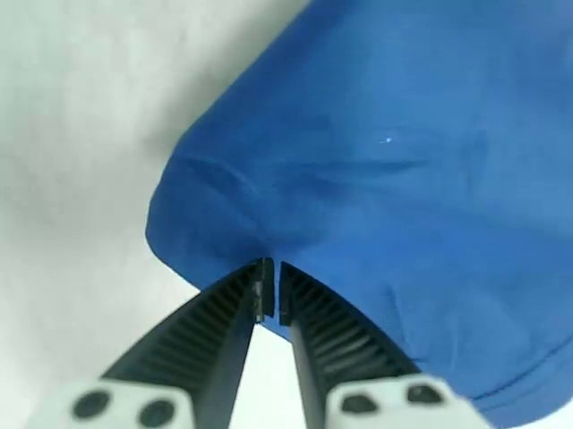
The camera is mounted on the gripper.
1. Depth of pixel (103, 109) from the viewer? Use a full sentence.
Along the camera's viewing axis, pixel (103, 109) is 14.3 centimeters out.
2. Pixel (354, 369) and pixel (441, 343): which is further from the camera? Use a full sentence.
Between pixel (354, 369) and pixel (441, 343), the more distant from the lens is pixel (441, 343).
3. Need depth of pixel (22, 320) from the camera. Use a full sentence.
Pixel (22, 320) sits 18.4 centimeters from the camera.
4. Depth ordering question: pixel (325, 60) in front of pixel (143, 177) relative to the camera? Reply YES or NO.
YES
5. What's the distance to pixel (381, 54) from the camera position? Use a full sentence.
From where the picture was taken, pixel (381, 54) is about 12.5 centimeters away.
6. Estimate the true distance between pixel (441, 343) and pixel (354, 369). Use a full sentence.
Pixel (441, 343) and pixel (354, 369) are 10.5 centimeters apart.
